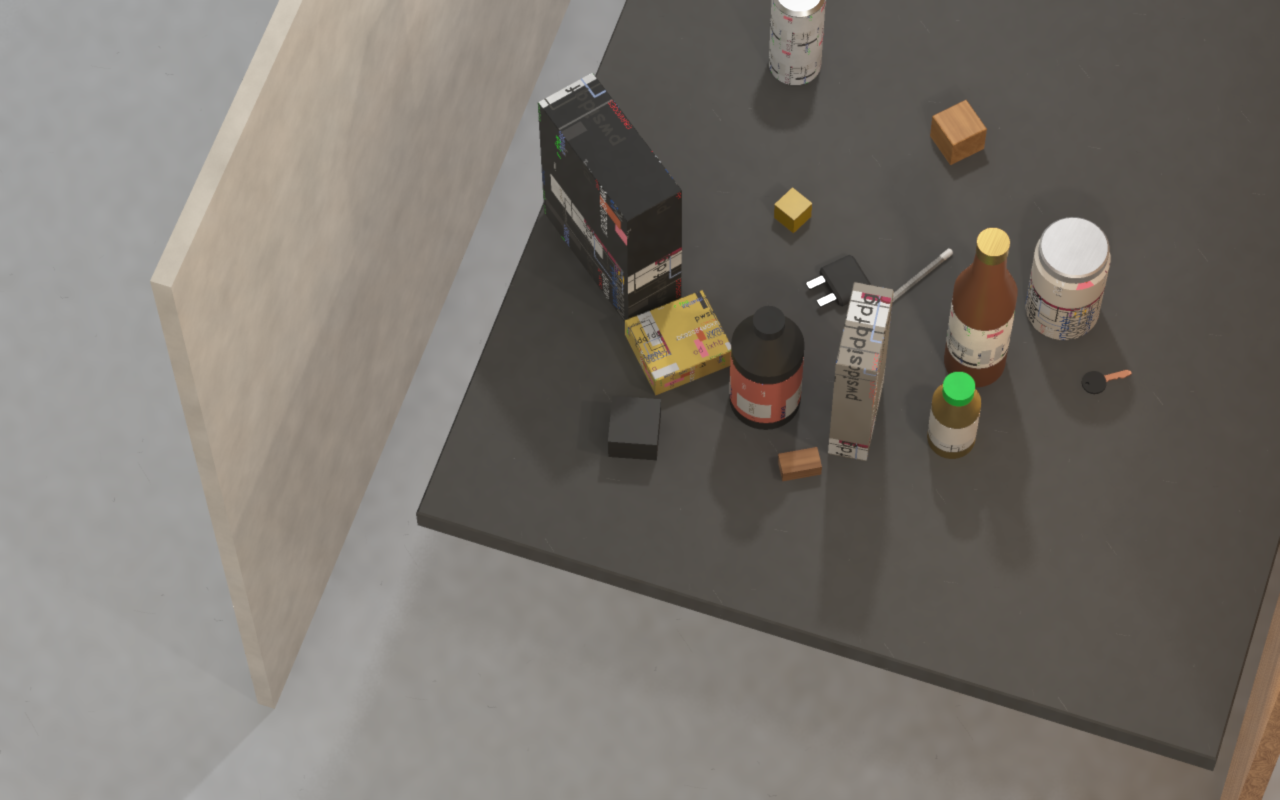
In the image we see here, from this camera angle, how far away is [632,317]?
3579mm

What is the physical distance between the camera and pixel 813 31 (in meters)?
3.63

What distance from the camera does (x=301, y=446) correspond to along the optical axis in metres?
3.85

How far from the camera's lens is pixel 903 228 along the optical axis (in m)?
3.64

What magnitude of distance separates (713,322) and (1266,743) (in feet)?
2.22

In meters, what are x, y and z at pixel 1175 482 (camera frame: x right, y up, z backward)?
(0.511, -0.079, -3.513)

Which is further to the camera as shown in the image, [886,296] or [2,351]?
[2,351]

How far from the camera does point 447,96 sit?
4.03 metres

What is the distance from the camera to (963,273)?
11.289ft

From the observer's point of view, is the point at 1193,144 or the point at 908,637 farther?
the point at 1193,144

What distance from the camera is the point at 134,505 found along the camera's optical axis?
4198 millimetres

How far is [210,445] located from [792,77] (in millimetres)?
701

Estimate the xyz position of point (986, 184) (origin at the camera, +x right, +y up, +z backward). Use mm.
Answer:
(345, 215, -3666)

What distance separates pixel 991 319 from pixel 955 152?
0.28 m

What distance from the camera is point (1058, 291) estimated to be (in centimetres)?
349.8

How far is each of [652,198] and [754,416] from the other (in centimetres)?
24.7

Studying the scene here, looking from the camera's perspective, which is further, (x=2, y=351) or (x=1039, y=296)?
(x=2, y=351)
